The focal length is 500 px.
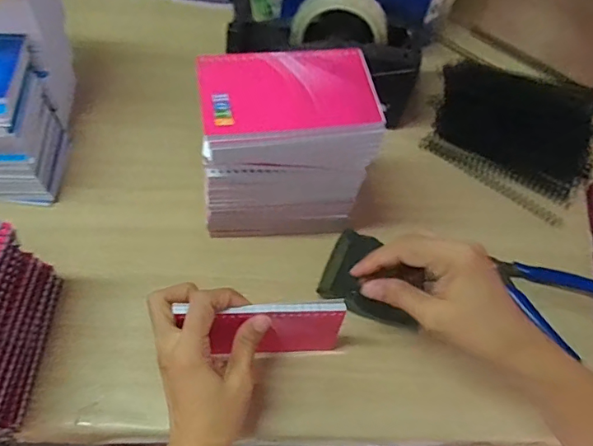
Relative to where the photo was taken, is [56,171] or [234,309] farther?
[56,171]

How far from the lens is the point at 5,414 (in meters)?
0.361

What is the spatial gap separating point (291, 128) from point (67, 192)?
0.272 meters

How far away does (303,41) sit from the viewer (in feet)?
1.769

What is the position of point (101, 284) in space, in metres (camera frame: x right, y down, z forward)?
(-0.181, 0.057, 0.453)

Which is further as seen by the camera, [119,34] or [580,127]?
[119,34]

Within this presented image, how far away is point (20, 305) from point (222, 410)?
0.588 ft

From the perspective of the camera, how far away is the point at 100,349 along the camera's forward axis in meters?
0.418

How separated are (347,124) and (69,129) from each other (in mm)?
333

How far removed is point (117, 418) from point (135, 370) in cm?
4.0

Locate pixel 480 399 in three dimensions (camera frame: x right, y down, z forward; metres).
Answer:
(0.158, 0.153, 0.431)

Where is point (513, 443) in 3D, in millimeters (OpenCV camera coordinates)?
(181, 185, 417)

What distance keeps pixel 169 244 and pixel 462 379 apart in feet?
0.976

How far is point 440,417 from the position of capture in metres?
0.430

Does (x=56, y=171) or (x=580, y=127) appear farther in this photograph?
(x=580, y=127)

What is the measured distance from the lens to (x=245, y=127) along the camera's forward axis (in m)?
0.363

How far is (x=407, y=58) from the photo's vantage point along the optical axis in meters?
0.520

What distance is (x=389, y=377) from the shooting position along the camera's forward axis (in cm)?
43.8

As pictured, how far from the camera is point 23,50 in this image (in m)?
0.450

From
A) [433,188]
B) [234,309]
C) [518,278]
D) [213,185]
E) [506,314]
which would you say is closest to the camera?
[506,314]

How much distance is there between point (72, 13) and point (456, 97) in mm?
485

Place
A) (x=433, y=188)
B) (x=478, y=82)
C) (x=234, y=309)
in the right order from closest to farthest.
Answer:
(x=234, y=309), (x=433, y=188), (x=478, y=82)

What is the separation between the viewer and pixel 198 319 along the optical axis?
347 millimetres
